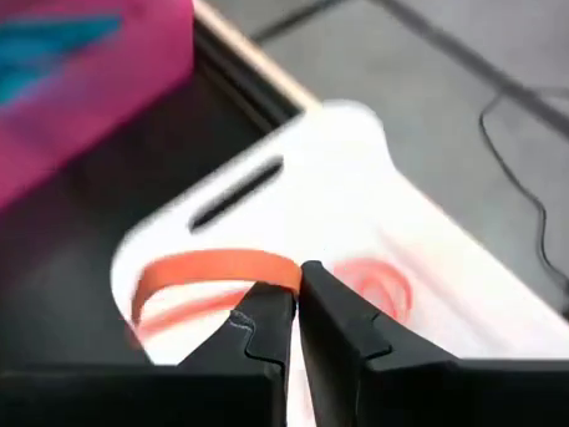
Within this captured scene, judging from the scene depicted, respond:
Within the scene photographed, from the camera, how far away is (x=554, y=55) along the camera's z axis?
146.6cm

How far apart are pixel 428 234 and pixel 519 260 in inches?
43.28

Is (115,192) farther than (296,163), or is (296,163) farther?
(115,192)

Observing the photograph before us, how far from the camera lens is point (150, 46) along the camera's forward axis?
0.846ft

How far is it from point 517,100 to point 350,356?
5.154 ft

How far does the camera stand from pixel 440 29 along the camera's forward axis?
153.0 cm

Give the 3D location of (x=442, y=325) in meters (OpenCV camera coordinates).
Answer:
(0.080, 0.057, 0.211)

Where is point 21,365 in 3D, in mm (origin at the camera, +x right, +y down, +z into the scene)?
(-146, 84, 215)

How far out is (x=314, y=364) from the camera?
0.276ft

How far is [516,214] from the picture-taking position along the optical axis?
3.897 ft

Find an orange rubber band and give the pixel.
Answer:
[214,268]

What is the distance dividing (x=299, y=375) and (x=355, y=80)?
4.431 ft

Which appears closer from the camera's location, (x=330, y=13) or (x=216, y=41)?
(x=216, y=41)

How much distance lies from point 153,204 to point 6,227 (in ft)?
0.319

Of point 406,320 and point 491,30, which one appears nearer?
point 406,320

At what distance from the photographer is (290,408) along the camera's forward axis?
201 mm

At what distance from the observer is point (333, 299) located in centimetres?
8.0

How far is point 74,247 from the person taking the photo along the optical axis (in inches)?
9.74
